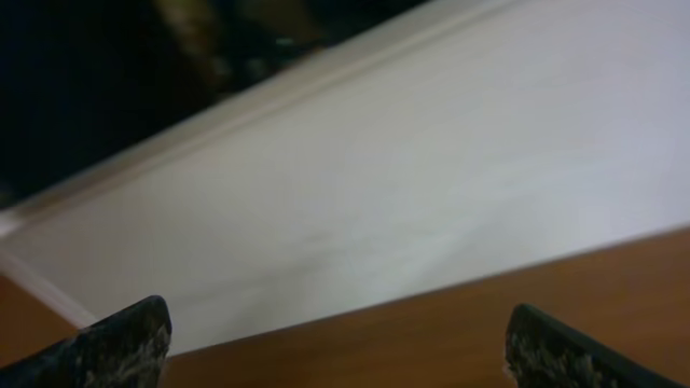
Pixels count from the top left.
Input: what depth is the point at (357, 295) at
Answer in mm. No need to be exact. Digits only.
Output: 583
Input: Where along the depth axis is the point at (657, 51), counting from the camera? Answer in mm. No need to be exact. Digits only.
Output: 350
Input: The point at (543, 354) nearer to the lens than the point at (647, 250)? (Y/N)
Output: Y
